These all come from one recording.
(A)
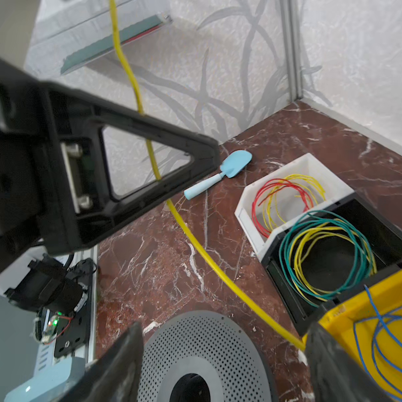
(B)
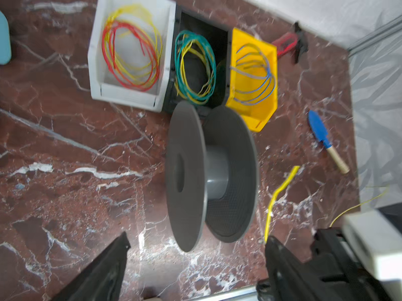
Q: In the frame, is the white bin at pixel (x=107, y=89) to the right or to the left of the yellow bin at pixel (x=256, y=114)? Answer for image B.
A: left
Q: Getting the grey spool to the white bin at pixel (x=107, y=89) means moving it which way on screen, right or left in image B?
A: left
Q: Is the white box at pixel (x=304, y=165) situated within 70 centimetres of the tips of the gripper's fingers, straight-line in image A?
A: Yes.
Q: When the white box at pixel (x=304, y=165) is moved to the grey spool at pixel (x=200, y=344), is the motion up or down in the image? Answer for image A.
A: down
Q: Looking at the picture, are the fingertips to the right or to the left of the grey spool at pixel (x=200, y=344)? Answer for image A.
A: right
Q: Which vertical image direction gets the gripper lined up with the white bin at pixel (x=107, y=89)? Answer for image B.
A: up
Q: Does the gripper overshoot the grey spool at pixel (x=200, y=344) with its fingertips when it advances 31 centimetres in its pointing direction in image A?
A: Yes.
